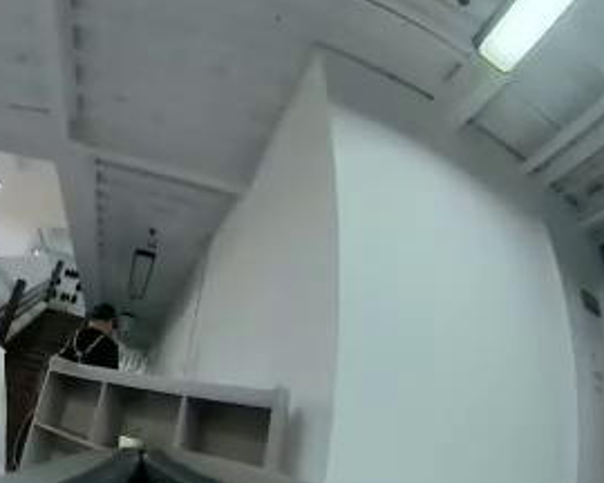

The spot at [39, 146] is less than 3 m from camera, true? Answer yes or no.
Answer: yes
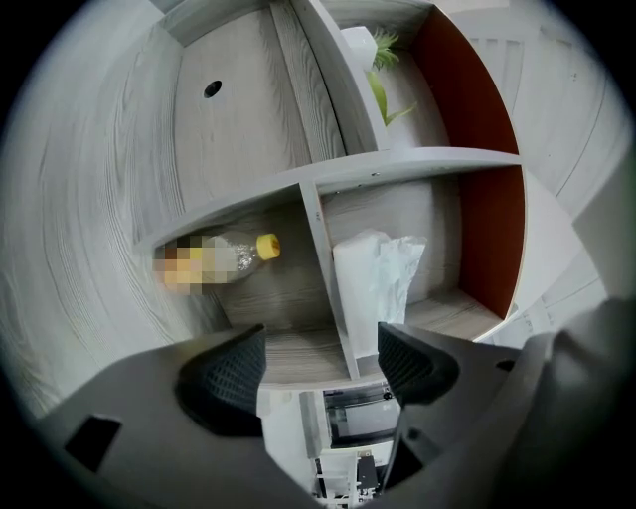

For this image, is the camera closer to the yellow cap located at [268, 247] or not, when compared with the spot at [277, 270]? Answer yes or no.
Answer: yes
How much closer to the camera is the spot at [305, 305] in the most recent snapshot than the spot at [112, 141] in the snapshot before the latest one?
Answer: 1.60 m
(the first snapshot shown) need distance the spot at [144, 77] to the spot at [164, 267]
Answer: 2.32 m
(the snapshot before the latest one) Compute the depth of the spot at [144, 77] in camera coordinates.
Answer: 1.68 m
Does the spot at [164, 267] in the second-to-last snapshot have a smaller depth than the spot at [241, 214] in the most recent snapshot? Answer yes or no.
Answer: no
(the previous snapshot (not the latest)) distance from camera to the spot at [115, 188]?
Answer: 2.43 m
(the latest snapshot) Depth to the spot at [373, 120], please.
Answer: 0.09 m
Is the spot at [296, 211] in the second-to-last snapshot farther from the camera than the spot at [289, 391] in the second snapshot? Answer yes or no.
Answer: yes
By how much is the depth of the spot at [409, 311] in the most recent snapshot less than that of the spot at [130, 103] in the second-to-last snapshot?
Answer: 1.54 m
